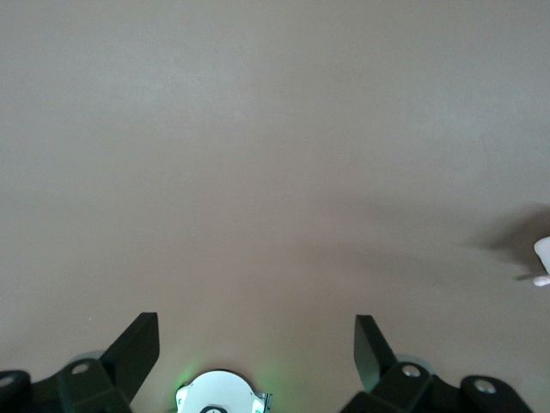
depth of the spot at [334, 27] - 53.9 centimeters
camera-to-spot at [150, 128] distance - 58.5 centimeters
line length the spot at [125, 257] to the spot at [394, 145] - 54.0 centimeters
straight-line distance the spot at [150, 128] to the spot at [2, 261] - 40.7 centimeters
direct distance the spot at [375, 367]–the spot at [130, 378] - 9.0 centimeters
